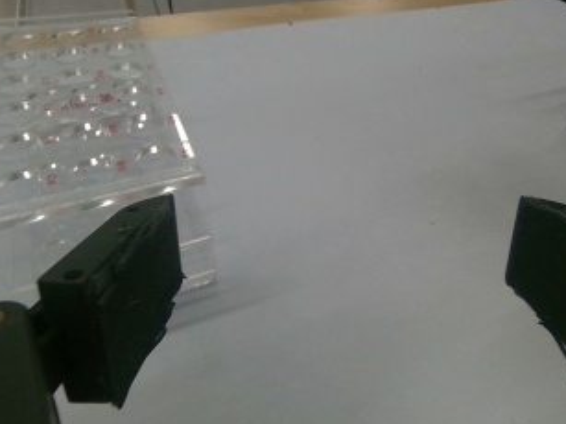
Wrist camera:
Between pixel [32, 102] and pixel [111, 358], the one that comes first in depth is pixel [111, 358].
The camera is separated from pixel [216, 118] by 29.9 cm.
Between pixel [52, 218] and pixel [244, 292], the nearer to the camera turns out to be pixel [52, 218].
The distance separating pixel [244, 292] and pixel [52, 218] is roughly 9.3 cm.
Seen from the camera, pixel [155, 109] lies at a depth of 18.1 cm.
From the look of it, pixel [253, 290] is 20.3 cm from the camera.
The direct distance between pixel [32, 102] and pixel [216, 118] works out to 13.3 cm.
A string stretched from pixel [111, 358] to pixel [253, 290] would measure 13.6 cm.
